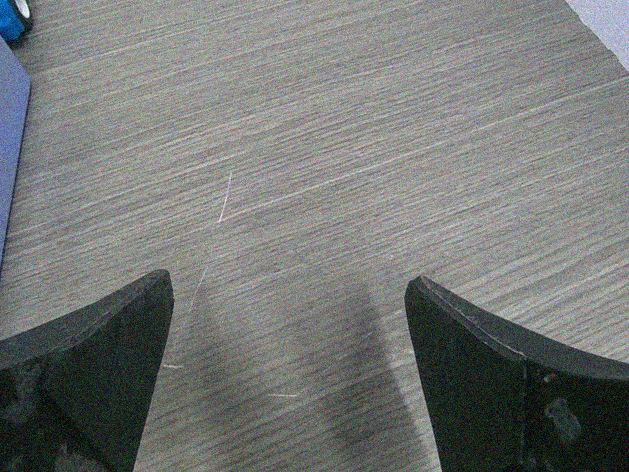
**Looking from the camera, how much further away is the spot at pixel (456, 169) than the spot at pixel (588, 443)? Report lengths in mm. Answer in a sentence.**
Along the optical axis, the spot at pixel (456, 169) is offset behind the spot at pixel (588, 443) by 159 mm.

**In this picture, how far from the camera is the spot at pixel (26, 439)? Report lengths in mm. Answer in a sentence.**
The distance from the camera to the spot at pixel (26, 439) comes out to 67 mm.

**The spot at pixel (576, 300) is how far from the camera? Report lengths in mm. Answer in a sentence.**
The spot at pixel (576, 300) sits 194 mm from the camera.

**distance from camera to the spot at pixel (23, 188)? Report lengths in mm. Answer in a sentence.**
Looking through the camera, the spot at pixel (23, 188) is about 205 mm away.

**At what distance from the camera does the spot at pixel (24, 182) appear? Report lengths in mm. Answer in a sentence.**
The z-distance from the camera to the spot at pixel (24, 182) is 207 mm.

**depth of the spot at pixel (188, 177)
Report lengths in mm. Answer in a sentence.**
The camera depth at the spot at pixel (188, 177) is 212 mm.

